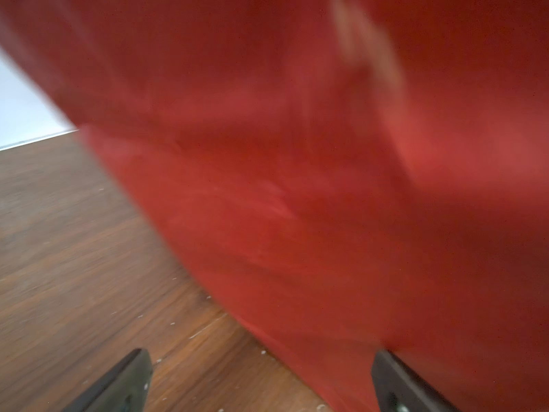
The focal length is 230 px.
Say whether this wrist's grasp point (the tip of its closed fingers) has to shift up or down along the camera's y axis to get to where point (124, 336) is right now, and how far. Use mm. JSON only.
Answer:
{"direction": "down", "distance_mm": 48}

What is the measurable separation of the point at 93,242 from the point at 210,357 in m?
0.173

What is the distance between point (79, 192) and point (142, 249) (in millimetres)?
131

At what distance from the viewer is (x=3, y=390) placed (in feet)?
0.474

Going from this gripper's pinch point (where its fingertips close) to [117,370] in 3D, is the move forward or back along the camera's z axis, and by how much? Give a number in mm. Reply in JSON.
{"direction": "back", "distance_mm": 20}

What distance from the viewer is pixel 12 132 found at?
0.328 meters

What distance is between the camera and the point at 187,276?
0.222 meters

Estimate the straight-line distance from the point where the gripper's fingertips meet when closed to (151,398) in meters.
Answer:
0.129

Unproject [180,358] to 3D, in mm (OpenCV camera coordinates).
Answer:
(-76, 115, 175)

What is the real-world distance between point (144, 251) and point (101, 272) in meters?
0.042

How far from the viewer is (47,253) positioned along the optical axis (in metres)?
0.218

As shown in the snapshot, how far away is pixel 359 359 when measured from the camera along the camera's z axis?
0.341 ft

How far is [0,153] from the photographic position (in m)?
0.309

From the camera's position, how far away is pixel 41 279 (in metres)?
0.200

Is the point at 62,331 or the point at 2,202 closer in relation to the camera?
the point at 62,331

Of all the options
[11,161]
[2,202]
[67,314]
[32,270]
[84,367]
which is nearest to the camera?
[84,367]

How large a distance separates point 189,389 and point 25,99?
45.1 centimetres

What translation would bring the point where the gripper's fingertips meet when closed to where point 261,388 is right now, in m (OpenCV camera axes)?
(-0.003, 0.077, 0.079)

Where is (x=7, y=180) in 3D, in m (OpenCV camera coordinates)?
(-0.350, -0.031, 0.276)

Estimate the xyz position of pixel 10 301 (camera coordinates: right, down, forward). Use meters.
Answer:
(-0.236, 0.080, 0.183)

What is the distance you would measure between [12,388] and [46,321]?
4.5cm

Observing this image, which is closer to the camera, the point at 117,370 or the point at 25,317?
the point at 117,370

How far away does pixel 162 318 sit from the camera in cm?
19.3

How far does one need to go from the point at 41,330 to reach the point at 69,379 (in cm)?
5.1

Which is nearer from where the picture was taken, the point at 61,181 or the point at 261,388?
the point at 261,388

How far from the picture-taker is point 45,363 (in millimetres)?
158

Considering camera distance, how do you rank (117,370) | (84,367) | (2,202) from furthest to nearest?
(2,202) > (84,367) > (117,370)
